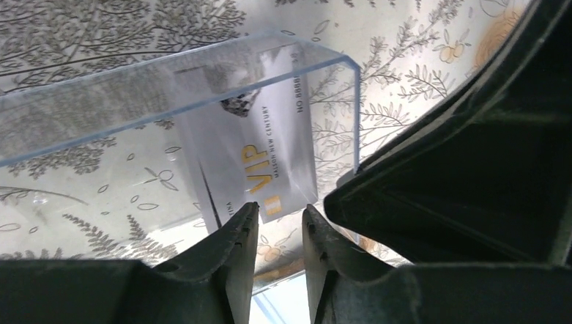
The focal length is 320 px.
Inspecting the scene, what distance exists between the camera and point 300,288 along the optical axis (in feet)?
0.810

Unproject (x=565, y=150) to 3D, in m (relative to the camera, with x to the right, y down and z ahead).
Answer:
(0.059, -0.002, 0.067)

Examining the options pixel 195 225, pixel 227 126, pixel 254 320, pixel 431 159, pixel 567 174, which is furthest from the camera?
pixel 254 320

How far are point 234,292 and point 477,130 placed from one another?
0.242 ft

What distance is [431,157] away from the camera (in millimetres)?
93

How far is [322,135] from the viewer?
19.0 cm

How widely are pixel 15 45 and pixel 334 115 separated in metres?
0.147

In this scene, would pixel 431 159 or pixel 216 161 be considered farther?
pixel 216 161

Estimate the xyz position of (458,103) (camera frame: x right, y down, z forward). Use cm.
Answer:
(4.6, -1.6, 8.5)

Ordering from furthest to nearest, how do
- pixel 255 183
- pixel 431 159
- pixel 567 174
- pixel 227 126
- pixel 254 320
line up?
pixel 254 320, pixel 255 183, pixel 227 126, pixel 431 159, pixel 567 174

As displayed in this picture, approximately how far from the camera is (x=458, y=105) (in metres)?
0.083

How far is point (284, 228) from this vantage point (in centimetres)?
21.6

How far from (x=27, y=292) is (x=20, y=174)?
5.35 inches

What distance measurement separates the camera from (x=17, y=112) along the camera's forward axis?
121 millimetres

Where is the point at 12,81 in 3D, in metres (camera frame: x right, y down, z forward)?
(-0.103, -0.030, 0.118)

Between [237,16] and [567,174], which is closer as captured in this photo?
[567,174]

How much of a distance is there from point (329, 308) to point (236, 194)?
0.310 feet

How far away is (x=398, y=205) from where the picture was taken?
0.366 ft

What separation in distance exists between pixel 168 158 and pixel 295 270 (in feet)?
0.449

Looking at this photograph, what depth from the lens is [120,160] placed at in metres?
0.148

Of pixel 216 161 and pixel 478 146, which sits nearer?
pixel 478 146

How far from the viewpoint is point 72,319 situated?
2.9cm

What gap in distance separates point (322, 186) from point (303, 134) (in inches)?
2.73
